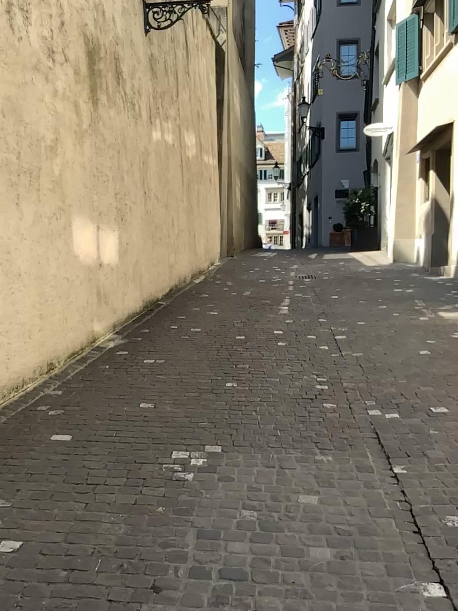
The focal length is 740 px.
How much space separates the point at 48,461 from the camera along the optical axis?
156 inches

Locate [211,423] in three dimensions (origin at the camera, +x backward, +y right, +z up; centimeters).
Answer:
(-474, -11, -76)

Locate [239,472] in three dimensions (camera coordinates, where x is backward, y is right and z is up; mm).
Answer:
(-3915, 56, -887)

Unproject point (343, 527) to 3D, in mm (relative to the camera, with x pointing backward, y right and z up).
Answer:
(-3272, 512, -993)

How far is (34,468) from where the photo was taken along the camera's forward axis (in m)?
3.84

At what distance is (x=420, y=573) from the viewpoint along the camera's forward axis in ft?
9.48

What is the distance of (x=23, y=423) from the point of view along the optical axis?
4.63 meters

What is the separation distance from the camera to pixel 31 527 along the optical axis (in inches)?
124

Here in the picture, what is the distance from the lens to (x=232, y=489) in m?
3.68

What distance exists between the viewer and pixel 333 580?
2820 millimetres

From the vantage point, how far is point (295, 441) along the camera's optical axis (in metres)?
4.43

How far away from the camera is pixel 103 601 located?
261 cm
